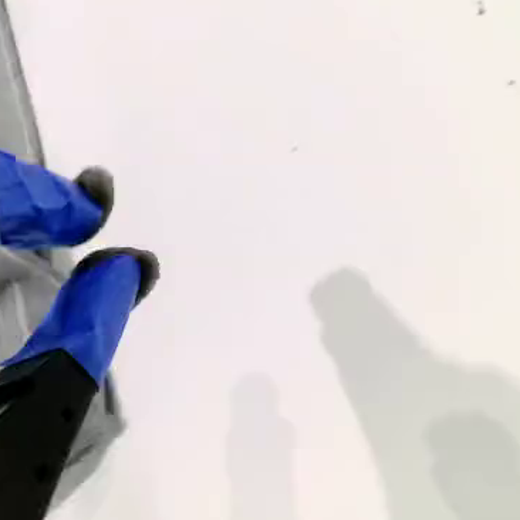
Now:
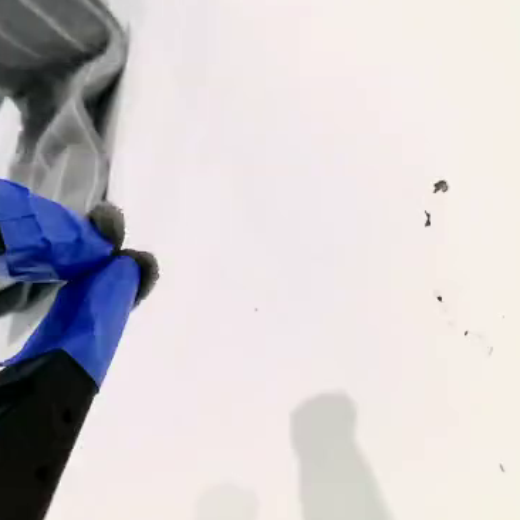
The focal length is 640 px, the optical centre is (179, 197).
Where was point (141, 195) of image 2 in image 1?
[109, 68]
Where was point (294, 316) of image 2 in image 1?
[354, 143]
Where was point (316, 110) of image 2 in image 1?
out of view
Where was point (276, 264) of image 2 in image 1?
[314, 100]
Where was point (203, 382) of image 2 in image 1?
[268, 229]
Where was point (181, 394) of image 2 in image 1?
[245, 245]
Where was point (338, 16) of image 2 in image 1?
out of view
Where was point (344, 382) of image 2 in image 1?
[432, 189]
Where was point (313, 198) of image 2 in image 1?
[335, 24]
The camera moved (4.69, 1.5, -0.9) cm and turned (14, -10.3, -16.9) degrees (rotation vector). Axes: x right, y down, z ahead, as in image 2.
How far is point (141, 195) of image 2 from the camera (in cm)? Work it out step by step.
Match in image 1: (109, 68)
Lens distortion: small
Without the rotation = (109, 68) rotated by (-14, 10.3, 16.9) degrees = (241, 227)
Shift in x = 241 - 141 = 100 px
Pixels from centre = 241 - 179 = 62 px
Depth = (focal length * move right - pixels from centre * move ahead) / shift = (640 * 4.69 - 62 * (-0.9)) / 100 = (3001.6 - (-55.8)) / 100 = 3057.4 / 100 = 30.6 cm
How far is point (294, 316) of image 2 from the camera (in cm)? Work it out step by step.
Match in image 1: (354, 143)
Lens distortion: small
Without the rotation = (354, 143) rotated by (-14, 10.3, 16.9) degrees = (474, 377)
Shift in x = 474 - 294 = 180 px
Pixels from centre = 474 - 179 = 295 px
Depth = (focal length * move right - pixels from centre * move ahead) / shift = (640 * 4.69 - 295 * (-0.9)) / 180 = (3001.6 - (-265.5)) / 180 = 3267.1 / 180 = 18.2 cm
